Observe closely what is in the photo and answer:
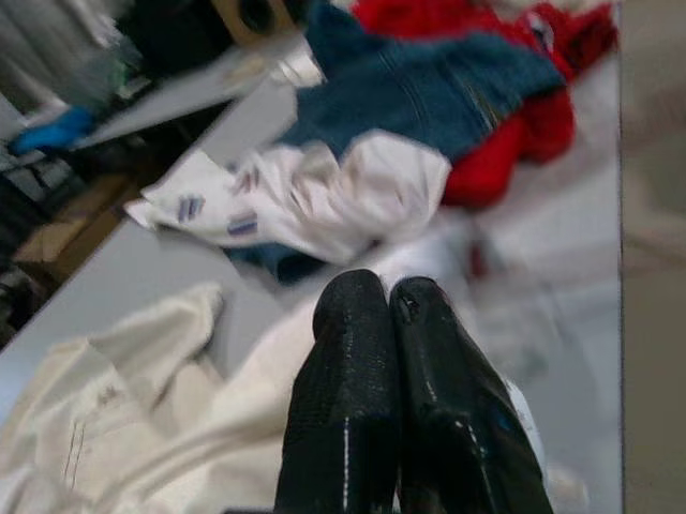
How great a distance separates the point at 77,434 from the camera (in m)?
0.30

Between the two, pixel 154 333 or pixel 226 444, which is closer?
pixel 226 444

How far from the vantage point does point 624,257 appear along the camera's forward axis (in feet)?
0.99

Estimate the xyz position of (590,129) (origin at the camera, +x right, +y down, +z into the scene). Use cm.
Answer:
(23.3, -12.8, 41.1)

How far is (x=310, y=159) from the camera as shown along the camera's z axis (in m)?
0.47

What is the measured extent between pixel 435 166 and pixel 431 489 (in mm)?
333

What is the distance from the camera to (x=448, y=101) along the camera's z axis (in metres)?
0.43

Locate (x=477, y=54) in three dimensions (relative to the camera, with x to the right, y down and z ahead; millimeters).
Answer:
(126, -200, 413)

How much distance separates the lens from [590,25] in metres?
0.47

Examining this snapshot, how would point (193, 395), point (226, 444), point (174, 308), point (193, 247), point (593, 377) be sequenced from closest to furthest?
point (226, 444) < point (593, 377) < point (193, 395) < point (174, 308) < point (193, 247)

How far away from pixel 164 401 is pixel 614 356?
1.041ft

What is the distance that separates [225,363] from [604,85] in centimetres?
47.4

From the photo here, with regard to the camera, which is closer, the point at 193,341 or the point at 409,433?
the point at 409,433

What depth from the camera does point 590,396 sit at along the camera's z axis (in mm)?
242

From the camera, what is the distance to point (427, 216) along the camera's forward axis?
35.8cm

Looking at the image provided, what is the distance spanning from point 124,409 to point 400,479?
1.011 ft

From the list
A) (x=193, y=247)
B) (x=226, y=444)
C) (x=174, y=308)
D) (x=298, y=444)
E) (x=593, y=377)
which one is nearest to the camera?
(x=298, y=444)

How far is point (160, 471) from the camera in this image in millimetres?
208

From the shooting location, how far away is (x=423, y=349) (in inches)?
2.61

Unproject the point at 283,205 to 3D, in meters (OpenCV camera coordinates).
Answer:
(-0.065, -0.058, 0.446)

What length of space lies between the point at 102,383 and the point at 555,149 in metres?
0.43

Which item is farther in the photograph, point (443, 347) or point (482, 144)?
point (482, 144)

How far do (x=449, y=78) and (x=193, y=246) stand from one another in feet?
1.21
